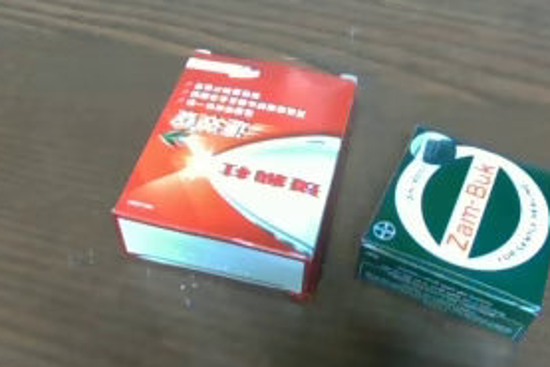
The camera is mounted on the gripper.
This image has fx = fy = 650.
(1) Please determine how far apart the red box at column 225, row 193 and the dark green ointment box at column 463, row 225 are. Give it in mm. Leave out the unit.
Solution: 84
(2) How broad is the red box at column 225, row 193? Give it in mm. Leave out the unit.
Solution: 69
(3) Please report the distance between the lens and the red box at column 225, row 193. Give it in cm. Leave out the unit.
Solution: 22.7
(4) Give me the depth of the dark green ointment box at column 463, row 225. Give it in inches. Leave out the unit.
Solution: 8.9
